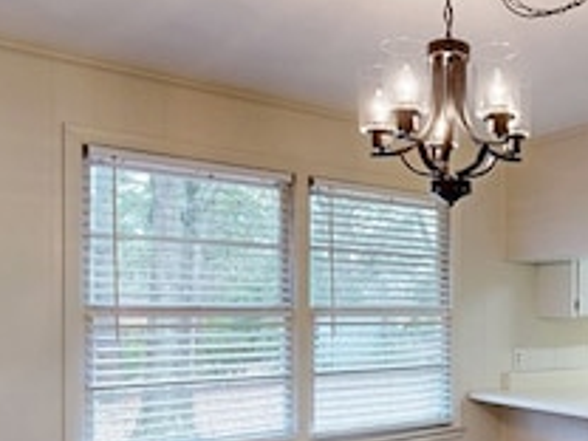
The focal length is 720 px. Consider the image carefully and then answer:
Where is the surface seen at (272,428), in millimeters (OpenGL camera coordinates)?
(-78, -995, -3493)

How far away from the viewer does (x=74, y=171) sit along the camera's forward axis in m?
3.27

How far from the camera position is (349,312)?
12.1 feet

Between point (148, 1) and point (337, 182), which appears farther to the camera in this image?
point (337, 182)

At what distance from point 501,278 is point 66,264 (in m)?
2.27

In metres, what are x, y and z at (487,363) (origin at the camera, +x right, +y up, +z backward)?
(1.13, -0.84, -4.05)

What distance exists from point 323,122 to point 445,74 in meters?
1.94

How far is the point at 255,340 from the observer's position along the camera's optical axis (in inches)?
138

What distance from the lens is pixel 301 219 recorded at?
3.62 metres

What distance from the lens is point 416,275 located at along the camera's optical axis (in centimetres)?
392

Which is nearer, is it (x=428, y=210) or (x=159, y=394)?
(x=159, y=394)

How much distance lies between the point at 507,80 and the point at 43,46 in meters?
2.08

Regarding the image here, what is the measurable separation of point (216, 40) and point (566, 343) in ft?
9.13

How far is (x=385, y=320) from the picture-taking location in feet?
12.5

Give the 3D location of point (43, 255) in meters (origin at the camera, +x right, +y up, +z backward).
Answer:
(-0.90, -0.16, -3.19)

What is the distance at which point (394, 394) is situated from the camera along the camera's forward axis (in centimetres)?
380

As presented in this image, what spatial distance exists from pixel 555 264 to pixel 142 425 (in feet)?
7.97

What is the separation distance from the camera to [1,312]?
10.2ft

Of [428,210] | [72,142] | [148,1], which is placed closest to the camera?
[148,1]

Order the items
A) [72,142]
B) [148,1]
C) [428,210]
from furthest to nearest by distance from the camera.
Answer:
[428,210]
[72,142]
[148,1]

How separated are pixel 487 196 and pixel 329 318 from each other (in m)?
1.26

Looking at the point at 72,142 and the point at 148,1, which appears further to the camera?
the point at 72,142

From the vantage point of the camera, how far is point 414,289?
3.90 meters
